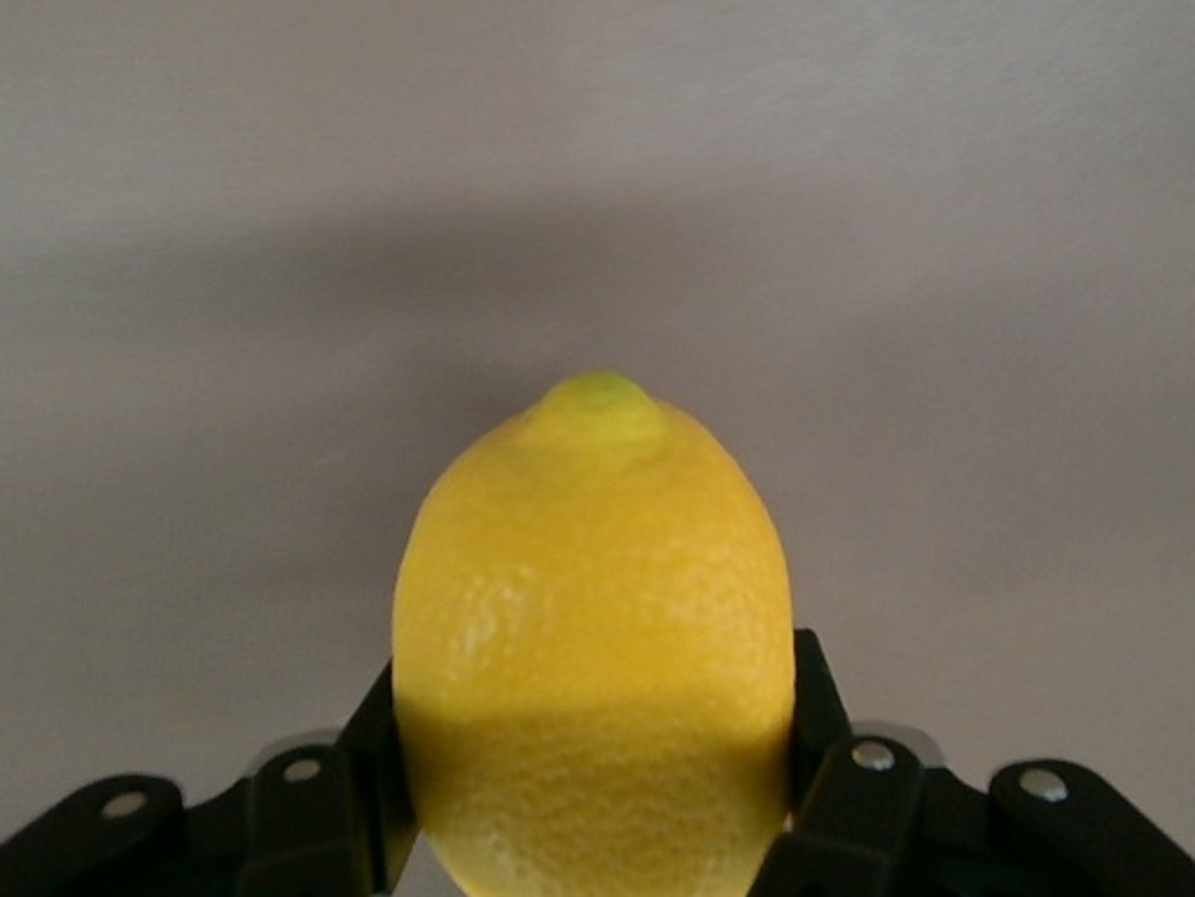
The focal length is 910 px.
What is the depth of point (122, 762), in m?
0.274
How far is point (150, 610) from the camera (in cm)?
26.4
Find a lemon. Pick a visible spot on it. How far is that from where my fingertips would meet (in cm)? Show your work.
Where the fingertips would meet: at (609, 671), depth ≈ 16.4 cm
Lemon: at (593, 606), depth ≈ 12.2 cm
Ahead = object depth − fingertip depth = 12.2 − 16.4 = -4.2 cm
Right of the fingertips ≈ 0.1 cm
Down from the fingertips ≈ -2.4 cm
Straight-line distance = √(ahead² + right² + down²) = √((-4.2)² + 0.1² + (-2.4)²) = 4.8 cm
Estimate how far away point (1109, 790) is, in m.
0.106
